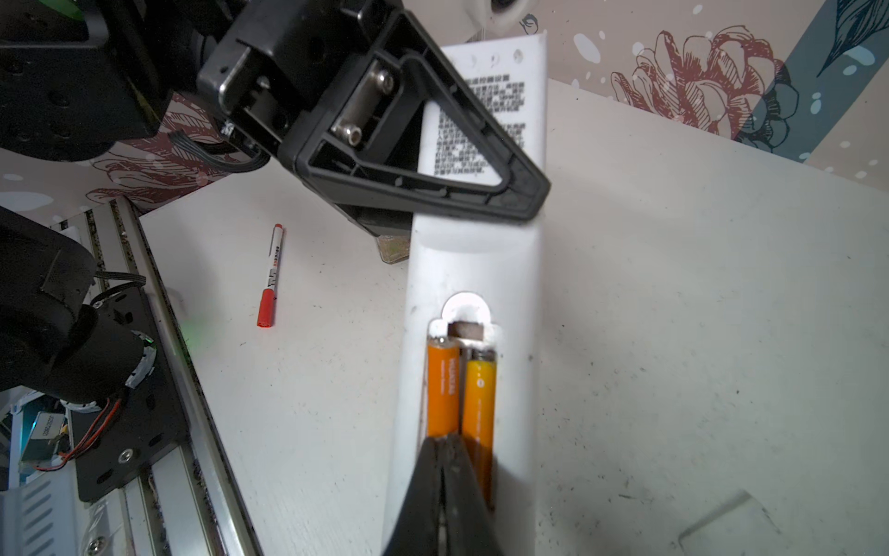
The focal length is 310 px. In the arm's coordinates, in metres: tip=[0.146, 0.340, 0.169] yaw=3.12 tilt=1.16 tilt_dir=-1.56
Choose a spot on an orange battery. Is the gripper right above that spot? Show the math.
Orange battery: at (442, 350)
Spot straight below the gripper: (457, 507)
Gap right in the image ~ 0.003 m
Gap up in the image ~ 0.022 m
Image right, in the arm's axes = (cos(yaw), sin(yaw)) = (cos(3.12), sin(3.12)) = (-1.000, 0.022)
Image up, in the arm's axes = (-sin(yaw), cos(yaw)) = (-0.022, -1.000)
Move = gap right * image right + gap up * image up = 0.003 * (-1.000, 0.022) + 0.022 * (-0.022, -1.000) = (-0.003, -0.022) m
Target = tip + move = (0.146, 0.340) + (-0.003, -0.022) = (0.143, 0.318) m
Length of the move = sqrt((-0.003)**2 + (-0.022)**2) = 0.022 m
Lined up (within 0.02 m)? 0.022 >= 0.02, so no
